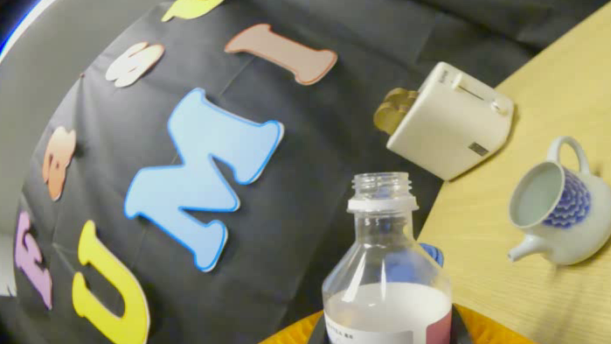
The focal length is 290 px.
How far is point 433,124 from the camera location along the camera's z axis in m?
0.418

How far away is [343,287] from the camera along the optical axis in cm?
10.8

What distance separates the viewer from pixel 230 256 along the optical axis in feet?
1.865

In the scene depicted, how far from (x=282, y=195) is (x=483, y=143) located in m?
0.417

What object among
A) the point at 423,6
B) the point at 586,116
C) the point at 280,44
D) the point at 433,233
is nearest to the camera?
the point at 586,116

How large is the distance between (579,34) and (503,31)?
0.299m

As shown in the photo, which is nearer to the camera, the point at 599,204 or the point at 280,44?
the point at 599,204

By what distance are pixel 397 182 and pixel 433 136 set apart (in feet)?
1.258

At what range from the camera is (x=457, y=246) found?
1.209ft

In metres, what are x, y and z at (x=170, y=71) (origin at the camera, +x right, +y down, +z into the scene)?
(-0.441, -0.350, 0.753)

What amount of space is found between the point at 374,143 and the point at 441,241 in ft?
1.017

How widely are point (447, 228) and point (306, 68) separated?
0.581m

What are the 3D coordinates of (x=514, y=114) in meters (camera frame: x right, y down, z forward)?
(0.363, -0.128, 0.388)

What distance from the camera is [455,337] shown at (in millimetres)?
87

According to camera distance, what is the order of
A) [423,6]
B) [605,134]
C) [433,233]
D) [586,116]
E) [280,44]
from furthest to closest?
[280,44], [423,6], [433,233], [586,116], [605,134]

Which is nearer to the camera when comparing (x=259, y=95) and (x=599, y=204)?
(x=599, y=204)

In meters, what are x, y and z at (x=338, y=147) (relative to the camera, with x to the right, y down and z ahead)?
(0.075, -0.064, 0.640)

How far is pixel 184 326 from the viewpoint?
1.730ft

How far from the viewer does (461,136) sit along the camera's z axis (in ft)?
1.316

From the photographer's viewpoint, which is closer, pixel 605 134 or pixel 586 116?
pixel 605 134

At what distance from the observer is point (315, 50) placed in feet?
2.467

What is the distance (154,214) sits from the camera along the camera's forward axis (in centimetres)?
60.4

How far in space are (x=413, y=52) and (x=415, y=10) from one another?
0.520 feet
